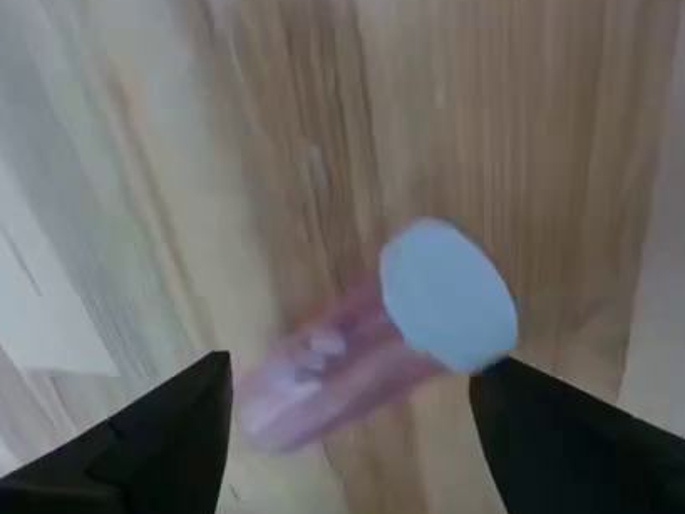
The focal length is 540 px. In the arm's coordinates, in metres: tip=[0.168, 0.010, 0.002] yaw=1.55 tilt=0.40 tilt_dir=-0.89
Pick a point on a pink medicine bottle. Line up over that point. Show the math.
Pink medicine bottle: pixel (370, 352)
Going straight down, the gripper lands at: (364, 336)
Gap right in the picture ≈ 0.002 m
Gap up in the picture ≈ -0.005 m
Picture right, in the arm's axes = (cos(yaw), sin(yaw)) = (cos(1.55), sin(1.55)) = (0.021, 1.000)
Picture up, in the arm's axes = (-sin(yaw), cos(yaw)) = (-1.000, 0.021)
Move = gap right × picture right + gap up × picture up = 0.002 × (0.021, 1.000) + (-0.005) × (-1.000, 0.021) = (0.005, 0.002) m
New position = tip + move = (0.168, 0.010) + (0.005, 0.002) = (0.173, 0.012) m
Length of the move = √(0.005² + 0.002²) = 0.005 m
Lined up to begin with (within 0.02 m)? 0.005 < 0.02, so yes
